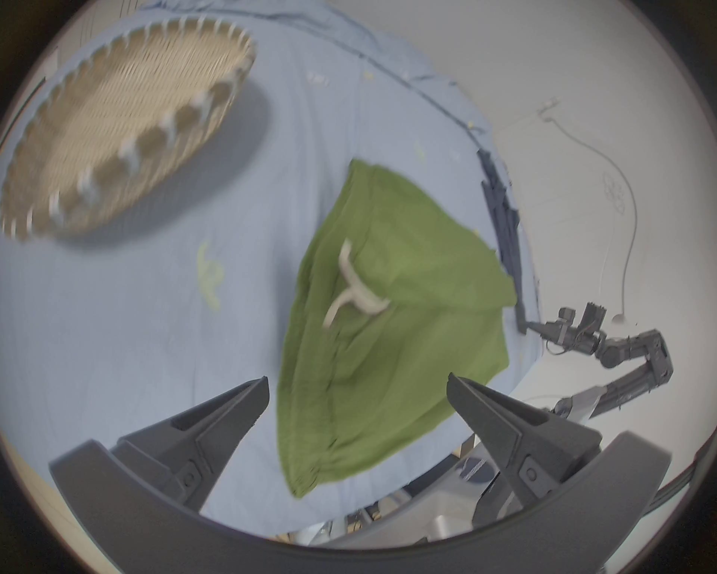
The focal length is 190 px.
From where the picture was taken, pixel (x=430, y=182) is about 32.2 centimetres away.
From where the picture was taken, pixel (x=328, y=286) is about 15.9 centimetres away.
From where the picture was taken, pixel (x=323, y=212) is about 19.1 centimetres away.
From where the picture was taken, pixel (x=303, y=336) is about 14.5 centimetres away.
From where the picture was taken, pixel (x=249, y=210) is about 15.0 centimetres away.
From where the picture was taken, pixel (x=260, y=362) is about 14.0 centimetres away.
